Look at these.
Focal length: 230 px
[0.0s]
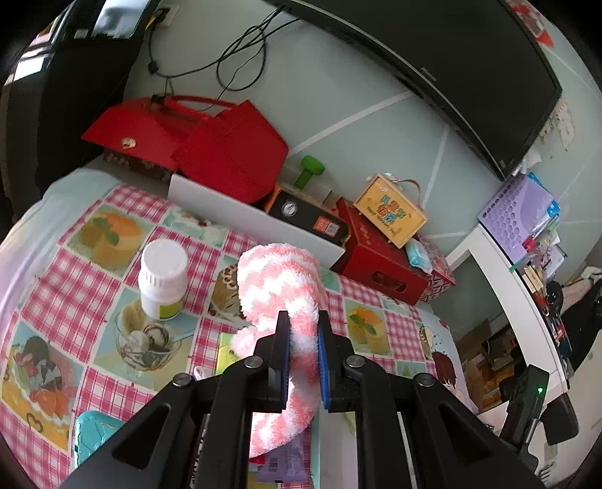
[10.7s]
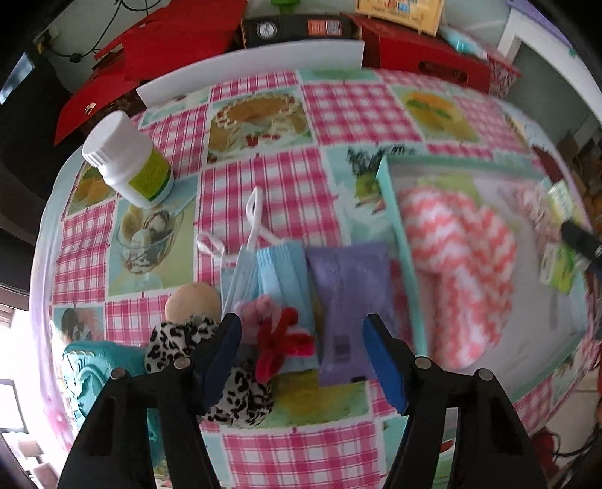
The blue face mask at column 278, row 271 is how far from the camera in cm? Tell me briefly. 15 cm from the camera.
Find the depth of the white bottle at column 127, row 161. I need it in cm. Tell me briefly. Depth: 14 cm.
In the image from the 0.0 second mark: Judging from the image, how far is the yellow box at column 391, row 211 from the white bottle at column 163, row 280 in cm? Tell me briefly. roughly 62 cm
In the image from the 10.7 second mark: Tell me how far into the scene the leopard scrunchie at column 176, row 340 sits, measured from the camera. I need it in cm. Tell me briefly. 10 cm, roughly.
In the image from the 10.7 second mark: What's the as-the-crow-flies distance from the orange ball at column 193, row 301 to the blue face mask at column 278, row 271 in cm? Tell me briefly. Somewhere around 7 cm.
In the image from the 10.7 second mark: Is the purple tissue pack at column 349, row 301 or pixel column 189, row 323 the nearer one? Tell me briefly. It looks like pixel column 189, row 323 is nearer.
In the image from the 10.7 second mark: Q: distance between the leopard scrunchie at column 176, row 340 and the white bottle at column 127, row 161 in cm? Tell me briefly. Around 15 cm.
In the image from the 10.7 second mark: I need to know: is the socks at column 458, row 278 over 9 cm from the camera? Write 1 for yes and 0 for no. 1
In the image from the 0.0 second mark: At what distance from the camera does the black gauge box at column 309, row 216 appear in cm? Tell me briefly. I'd estimate 47 cm.
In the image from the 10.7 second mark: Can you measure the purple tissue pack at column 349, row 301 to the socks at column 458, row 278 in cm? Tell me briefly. Estimated: 7 cm.
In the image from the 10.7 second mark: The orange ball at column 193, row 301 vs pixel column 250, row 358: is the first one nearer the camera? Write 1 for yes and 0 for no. 0
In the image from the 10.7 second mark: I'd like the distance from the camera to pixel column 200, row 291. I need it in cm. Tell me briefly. About 16 cm from the camera.
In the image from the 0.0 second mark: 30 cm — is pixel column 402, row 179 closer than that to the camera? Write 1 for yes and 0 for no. 0
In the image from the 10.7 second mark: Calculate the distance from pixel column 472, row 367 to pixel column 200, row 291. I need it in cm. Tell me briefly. About 23 cm, straight-line.
